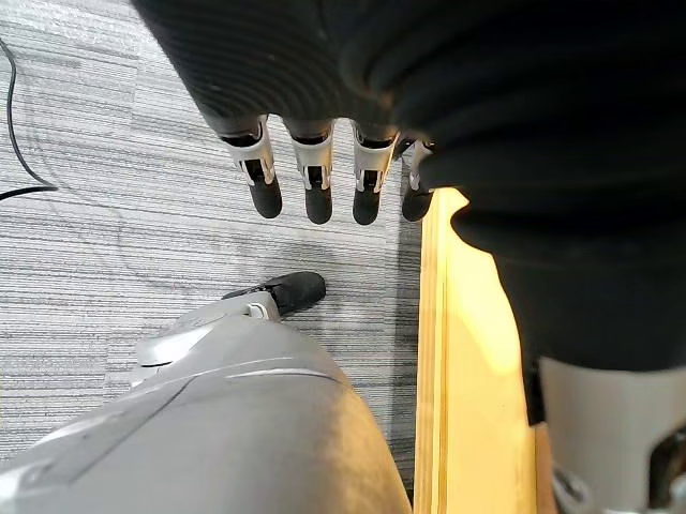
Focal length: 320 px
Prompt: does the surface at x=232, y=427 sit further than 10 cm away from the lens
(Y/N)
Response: N.

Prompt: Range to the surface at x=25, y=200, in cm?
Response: That's 49.2 cm.

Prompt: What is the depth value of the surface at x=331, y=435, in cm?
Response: Around 8.9 cm.

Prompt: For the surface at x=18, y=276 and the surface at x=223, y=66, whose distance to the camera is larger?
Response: The surface at x=18, y=276 is the more distant one.

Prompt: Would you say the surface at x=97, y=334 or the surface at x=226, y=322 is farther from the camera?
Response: It would be the surface at x=97, y=334.

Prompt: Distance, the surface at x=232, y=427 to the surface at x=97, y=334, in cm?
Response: ~56.4 cm

